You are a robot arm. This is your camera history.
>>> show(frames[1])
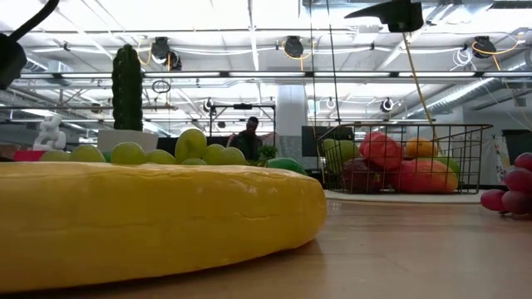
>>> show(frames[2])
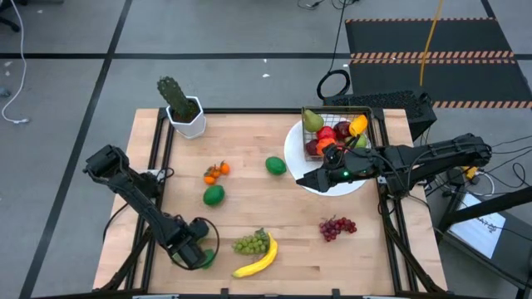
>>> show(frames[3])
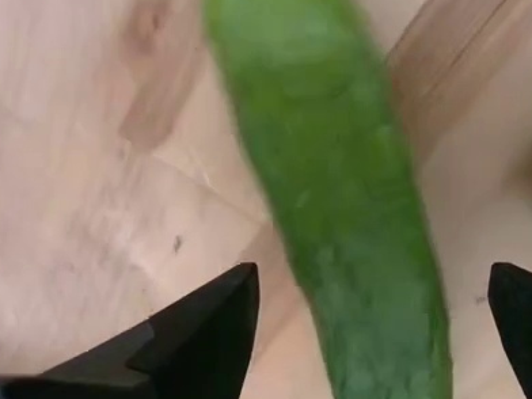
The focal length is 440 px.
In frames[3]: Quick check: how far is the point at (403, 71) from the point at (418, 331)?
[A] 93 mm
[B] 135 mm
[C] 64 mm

[C] 64 mm

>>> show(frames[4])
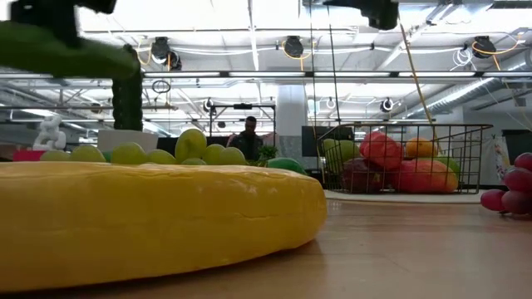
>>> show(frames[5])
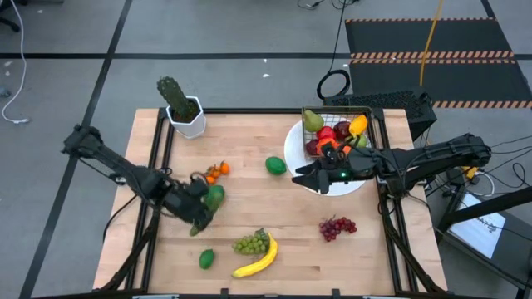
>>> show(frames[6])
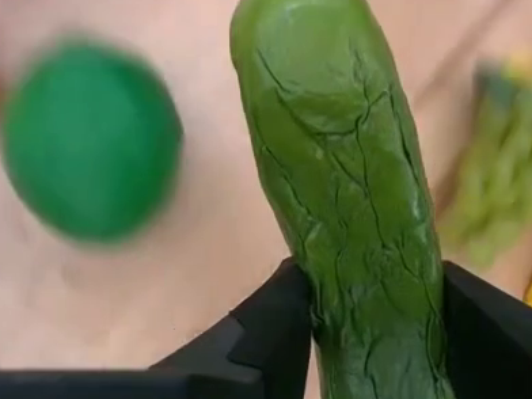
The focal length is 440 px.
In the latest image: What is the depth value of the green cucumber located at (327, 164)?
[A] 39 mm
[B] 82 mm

[B] 82 mm

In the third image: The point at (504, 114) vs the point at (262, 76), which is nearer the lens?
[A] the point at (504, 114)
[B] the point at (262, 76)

[B] the point at (262, 76)

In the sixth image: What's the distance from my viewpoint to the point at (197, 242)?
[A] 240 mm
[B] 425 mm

[A] 240 mm

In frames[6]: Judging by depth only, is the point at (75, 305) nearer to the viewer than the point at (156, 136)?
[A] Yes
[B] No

[B] No

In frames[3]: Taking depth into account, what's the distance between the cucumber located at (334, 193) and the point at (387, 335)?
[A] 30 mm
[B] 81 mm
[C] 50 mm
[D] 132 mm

[A] 30 mm

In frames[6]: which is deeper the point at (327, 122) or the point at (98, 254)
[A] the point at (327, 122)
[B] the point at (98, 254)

[B] the point at (98, 254)

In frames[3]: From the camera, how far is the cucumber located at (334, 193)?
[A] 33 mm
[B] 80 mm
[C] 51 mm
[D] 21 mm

[B] 80 mm

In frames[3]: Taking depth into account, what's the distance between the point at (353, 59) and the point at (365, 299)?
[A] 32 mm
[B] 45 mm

[B] 45 mm

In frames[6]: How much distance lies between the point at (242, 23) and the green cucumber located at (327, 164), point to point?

29 mm.

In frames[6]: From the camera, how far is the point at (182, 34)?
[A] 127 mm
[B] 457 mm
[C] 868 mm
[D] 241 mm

[D] 241 mm

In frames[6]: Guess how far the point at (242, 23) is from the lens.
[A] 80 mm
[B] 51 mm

[A] 80 mm

